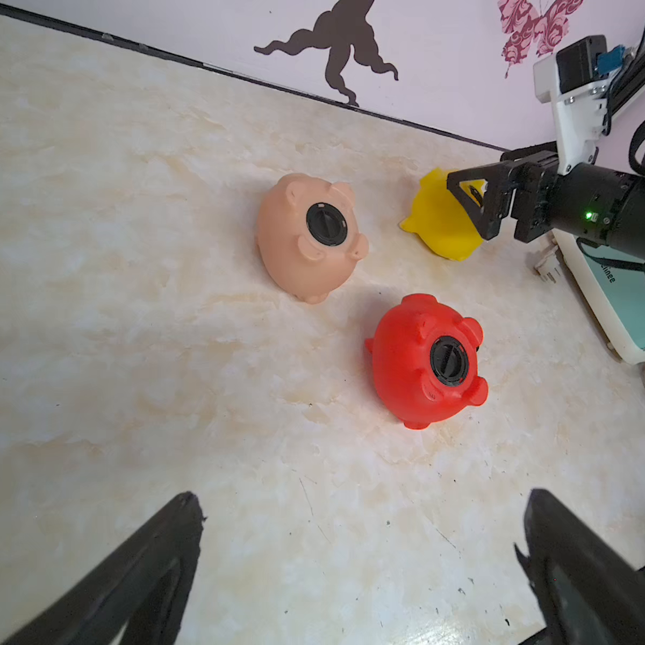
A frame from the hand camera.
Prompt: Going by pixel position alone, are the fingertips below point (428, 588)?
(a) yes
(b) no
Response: b

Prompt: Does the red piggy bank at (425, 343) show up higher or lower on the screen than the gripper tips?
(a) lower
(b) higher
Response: b

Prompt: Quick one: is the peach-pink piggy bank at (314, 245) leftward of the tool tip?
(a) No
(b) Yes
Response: b

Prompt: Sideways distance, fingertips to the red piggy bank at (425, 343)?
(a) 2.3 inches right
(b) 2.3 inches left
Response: a

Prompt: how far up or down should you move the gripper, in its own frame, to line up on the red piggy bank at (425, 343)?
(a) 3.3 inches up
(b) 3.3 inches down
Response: b

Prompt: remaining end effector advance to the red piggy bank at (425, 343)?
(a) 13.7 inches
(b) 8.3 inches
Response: b

